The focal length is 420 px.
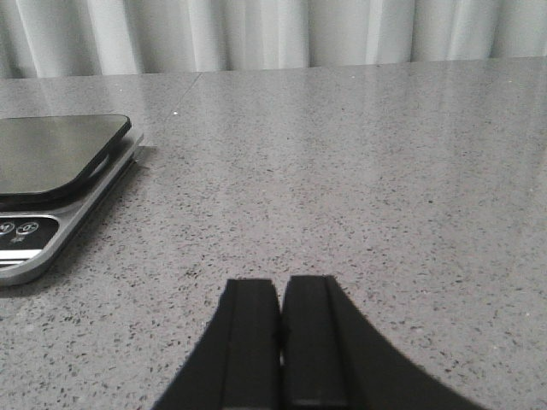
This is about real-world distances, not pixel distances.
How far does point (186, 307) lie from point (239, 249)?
53 millimetres

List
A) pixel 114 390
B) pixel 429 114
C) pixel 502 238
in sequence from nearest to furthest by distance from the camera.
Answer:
pixel 114 390 → pixel 502 238 → pixel 429 114

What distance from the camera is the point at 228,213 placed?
0.29 meters

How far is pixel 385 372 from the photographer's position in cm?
6.9

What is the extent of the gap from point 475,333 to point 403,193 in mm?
129

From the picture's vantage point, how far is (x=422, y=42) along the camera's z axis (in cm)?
66.2

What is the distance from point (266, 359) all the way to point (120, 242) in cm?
21.5

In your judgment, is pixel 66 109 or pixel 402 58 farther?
pixel 402 58

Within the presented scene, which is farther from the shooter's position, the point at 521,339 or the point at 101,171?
the point at 101,171

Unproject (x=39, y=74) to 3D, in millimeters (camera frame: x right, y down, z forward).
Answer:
(-375, -195, 688)

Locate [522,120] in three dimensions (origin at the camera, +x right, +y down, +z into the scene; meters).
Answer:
(0.246, -0.073, 0.416)

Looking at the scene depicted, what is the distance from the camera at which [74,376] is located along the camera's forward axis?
183 millimetres

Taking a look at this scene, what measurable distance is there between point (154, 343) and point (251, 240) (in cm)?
8.9

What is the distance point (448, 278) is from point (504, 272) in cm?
3.1

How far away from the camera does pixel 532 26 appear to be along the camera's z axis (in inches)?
25.02

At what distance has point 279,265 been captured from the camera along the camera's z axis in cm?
24.1

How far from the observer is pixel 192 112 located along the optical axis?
49.4 centimetres

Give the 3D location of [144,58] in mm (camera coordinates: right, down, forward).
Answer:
(-203, -220, 681)

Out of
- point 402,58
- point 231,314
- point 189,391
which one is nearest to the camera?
point 189,391

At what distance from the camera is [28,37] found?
2.152ft

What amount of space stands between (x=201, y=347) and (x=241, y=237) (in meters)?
0.19

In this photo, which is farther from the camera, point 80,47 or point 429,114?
point 80,47

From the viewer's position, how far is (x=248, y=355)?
0.254 ft
